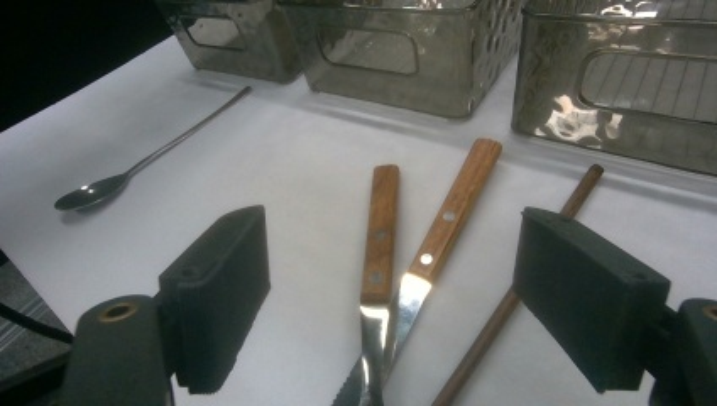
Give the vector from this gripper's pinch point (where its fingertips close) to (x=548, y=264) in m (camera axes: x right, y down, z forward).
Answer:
(0.036, 0.006, -0.027)

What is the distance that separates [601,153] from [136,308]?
24.0 centimetres

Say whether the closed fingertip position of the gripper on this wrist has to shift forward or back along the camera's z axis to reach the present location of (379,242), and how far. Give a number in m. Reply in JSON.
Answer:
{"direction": "forward", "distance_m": 0.072}

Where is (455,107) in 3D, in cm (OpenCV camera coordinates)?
(6.6, -6.5, 24.7)

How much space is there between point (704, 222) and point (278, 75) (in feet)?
1.043

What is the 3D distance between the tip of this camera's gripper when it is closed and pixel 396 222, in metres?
0.099

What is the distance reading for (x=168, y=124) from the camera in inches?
13.36

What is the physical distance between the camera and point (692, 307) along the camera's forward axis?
61mm

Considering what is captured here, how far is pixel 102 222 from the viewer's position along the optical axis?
0.262 meters

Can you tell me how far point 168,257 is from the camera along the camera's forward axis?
22.7cm

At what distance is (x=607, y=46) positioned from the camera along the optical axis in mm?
170

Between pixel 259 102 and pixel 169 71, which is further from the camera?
pixel 169 71

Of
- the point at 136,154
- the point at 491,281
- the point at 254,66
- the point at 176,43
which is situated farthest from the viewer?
the point at 176,43

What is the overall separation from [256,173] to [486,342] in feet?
0.615

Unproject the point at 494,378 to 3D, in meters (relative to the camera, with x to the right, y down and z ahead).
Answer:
(0.056, 0.070, 0.147)

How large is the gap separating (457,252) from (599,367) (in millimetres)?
118

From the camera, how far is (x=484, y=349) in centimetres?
15.3

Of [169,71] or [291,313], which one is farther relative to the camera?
[169,71]

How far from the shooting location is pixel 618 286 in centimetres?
6.6

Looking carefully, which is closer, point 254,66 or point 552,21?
point 552,21

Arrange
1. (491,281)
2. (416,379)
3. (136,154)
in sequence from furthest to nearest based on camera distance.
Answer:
(136,154) → (491,281) → (416,379)

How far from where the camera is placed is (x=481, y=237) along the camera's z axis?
192mm

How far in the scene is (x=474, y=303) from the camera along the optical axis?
0.555 ft

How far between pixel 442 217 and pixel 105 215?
9.50 inches

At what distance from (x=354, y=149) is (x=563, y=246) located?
193 mm

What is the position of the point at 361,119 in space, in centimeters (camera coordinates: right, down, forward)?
(0.3, -6.6, 28.3)

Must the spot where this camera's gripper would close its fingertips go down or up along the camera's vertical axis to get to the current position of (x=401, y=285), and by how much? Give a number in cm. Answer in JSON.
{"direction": "down", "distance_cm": 3.1}
